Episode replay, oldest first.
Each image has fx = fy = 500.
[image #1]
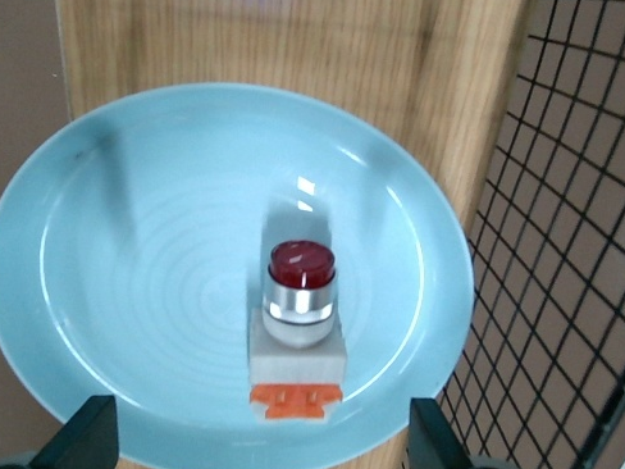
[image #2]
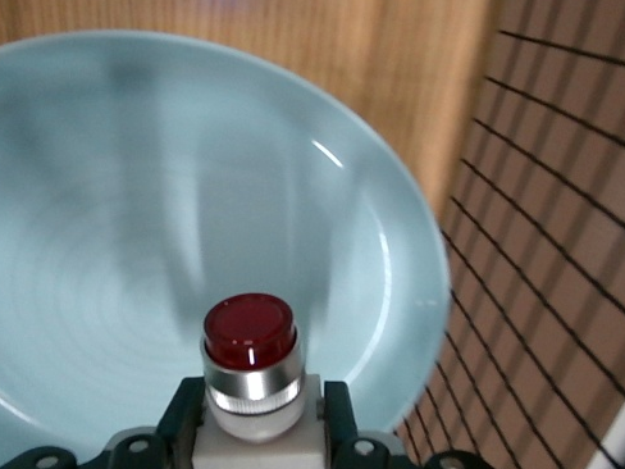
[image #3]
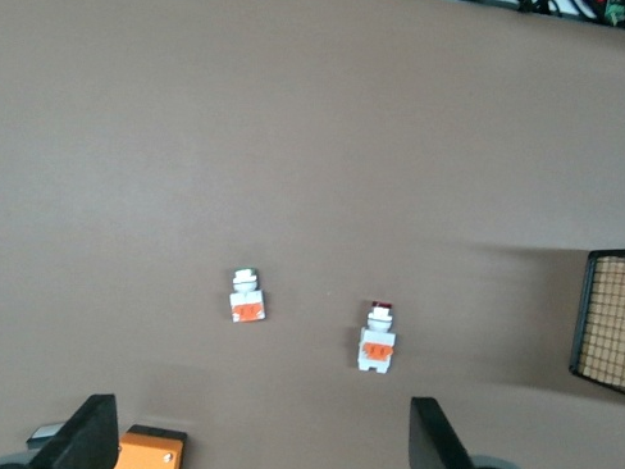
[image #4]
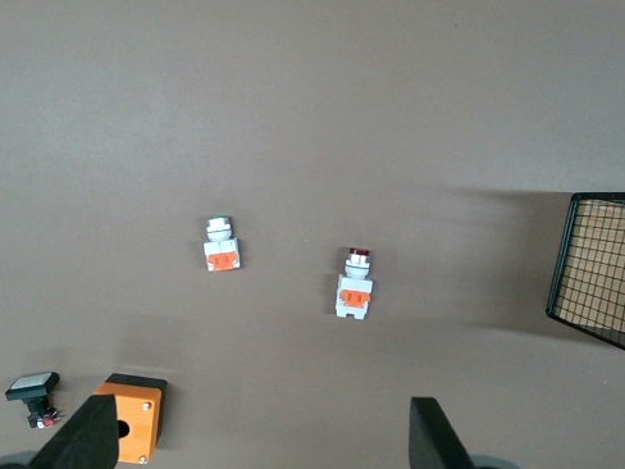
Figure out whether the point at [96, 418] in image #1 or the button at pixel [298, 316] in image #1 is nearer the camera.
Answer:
The point at [96, 418] in image #1, I think.
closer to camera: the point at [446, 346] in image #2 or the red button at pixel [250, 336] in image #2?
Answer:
It's the red button at pixel [250, 336] in image #2.
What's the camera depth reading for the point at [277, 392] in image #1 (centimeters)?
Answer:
19 centimeters or so.
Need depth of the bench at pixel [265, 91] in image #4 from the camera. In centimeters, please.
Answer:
Estimated at 59 centimeters.
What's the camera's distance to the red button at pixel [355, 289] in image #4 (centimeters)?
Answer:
Roughly 58 centimeters from the viewpoint.
